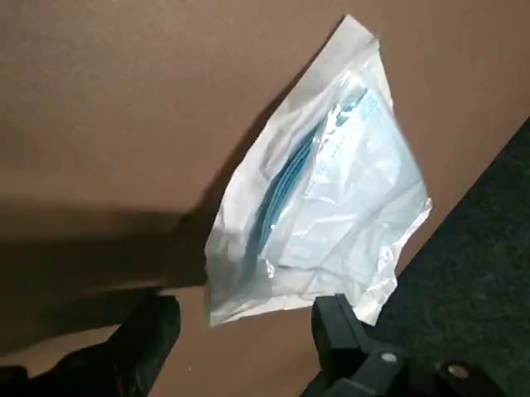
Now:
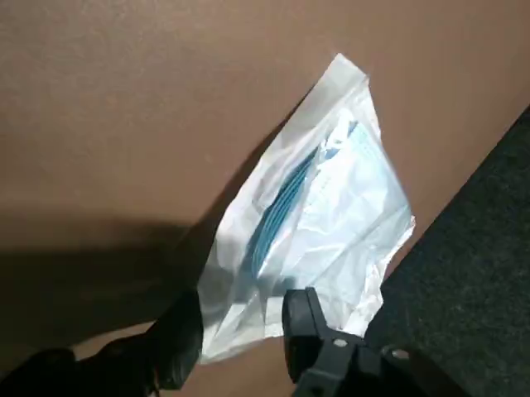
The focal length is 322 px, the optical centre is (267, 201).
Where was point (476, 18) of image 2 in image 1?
out of view
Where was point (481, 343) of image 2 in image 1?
[505, 332]
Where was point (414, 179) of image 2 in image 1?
[432, 161]
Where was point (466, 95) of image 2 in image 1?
[484, 74]
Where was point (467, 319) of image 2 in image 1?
[489, 308]
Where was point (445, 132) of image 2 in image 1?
[463, 113]
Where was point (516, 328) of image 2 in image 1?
out of view
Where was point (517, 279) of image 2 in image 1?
out of view
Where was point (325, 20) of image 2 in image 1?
out of view
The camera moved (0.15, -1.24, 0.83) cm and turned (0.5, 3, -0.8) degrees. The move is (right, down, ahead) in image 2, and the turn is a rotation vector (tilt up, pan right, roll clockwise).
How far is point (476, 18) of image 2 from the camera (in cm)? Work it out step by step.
Same point in image 1: out of view, so can't triangulate
Depth by eye ≈ 19.2 cm
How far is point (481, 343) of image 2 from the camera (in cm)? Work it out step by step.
Same point in image 1: (505, 332)
Lens distortion: small
With the camera's turn undone = (505, 332) rotated by (-0.5, -3, 0.8) degrees = (479, 334)
Disparity in y = 334 − 343 = -9 px, too small to triangulate
Depth by eye ≈ 49.9 cm
